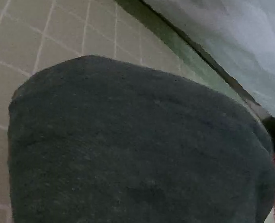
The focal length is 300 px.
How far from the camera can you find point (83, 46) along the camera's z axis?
0.242m

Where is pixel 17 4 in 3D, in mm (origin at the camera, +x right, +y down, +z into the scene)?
(-88, -85, 204)

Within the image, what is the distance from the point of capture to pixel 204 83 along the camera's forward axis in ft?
1.341

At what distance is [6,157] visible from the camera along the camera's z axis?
0.149 m

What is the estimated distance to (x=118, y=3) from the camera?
32.2 cm

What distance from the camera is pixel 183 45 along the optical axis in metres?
0.412

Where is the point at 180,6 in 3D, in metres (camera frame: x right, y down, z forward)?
(0.046, -0.114, 0.305)

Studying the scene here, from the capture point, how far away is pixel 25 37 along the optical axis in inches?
7.76

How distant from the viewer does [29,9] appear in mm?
213

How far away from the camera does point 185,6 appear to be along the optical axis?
30.5 centimetres

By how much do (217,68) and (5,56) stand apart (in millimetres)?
350

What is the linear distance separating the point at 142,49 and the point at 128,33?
23mm

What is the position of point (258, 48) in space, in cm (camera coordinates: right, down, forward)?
(14.7, -8.3, 34.1)

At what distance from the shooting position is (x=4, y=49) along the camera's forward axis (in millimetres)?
179
